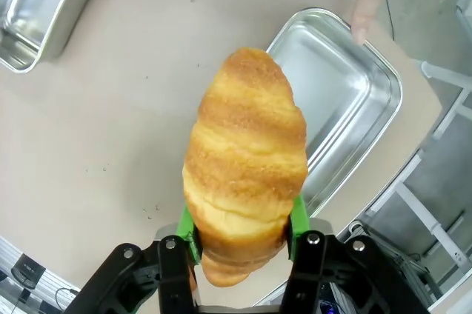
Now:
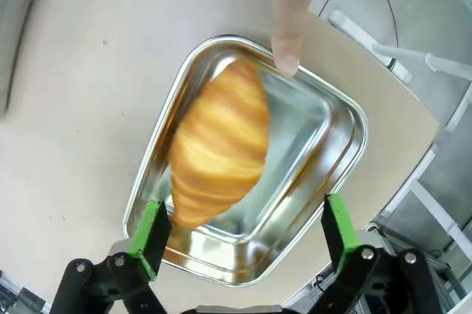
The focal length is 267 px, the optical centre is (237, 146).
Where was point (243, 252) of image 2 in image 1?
hidden
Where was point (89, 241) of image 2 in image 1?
[127, 196]
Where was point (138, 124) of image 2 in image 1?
[211, 77]
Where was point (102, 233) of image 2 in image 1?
[145, 187]
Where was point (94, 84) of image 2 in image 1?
[173, 37]
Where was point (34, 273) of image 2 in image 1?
[46, 239]
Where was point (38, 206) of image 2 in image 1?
[75, 160]
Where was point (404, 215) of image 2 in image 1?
[388, 215]
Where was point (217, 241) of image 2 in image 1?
hidden
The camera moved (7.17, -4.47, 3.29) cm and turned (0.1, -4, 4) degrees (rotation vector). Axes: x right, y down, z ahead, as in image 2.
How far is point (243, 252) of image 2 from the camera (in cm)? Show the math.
Same point in image 1: hidden, so can't triangulate
Estimated depth ≈ 24.5 cm
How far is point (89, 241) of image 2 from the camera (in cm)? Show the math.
Same point in image 1: (127, 196)
Lens distortion: too large to triangulate
Estimated depth ≈ 27.3 cm
